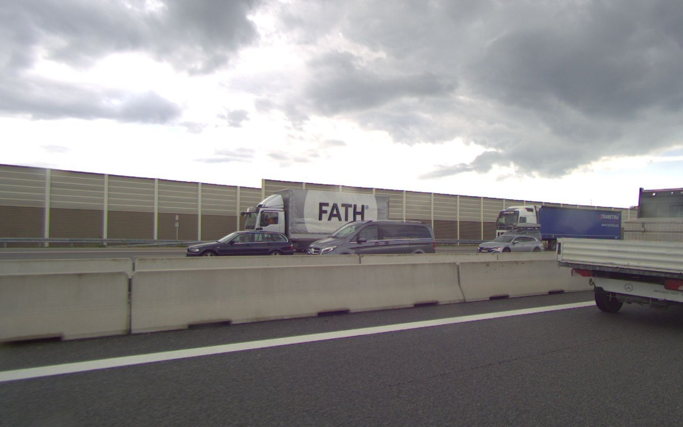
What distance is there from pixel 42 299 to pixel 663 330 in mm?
7918

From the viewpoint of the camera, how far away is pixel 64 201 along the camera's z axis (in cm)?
3450

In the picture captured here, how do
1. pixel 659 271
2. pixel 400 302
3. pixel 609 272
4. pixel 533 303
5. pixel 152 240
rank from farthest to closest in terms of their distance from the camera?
pixel 152 240 → pixel 400 302 → pixel 533 303 → pixel 659 271 → pixel 609 272

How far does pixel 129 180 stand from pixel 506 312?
38118mm

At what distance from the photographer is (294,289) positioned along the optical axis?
6.78m

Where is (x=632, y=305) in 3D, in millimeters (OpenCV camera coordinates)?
(3477, 1054, 4750)

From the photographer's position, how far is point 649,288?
5.15 metres

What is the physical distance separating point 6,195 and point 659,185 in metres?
40.1

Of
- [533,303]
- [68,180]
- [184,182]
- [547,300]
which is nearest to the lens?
[547,300]

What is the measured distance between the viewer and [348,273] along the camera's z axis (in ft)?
23.9

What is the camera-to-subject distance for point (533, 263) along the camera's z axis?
18.0 feet

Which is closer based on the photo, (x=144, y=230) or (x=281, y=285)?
(x=281, y=285)

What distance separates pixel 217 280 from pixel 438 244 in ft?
38.2

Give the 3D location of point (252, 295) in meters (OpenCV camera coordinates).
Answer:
(-1.38, 1.22, 6.40)

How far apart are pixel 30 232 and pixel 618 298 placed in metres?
39.4

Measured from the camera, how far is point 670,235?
5.79 metres

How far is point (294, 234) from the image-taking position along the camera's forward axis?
18.3 meters

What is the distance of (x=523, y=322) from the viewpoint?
6.17m

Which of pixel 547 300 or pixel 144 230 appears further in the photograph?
pixel 144 230

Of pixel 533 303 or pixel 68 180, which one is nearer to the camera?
pixel 533 303

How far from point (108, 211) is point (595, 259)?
128ft

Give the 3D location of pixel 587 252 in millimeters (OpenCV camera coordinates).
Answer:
(2979, 449, 4847)

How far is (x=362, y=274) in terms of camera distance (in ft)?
24.3
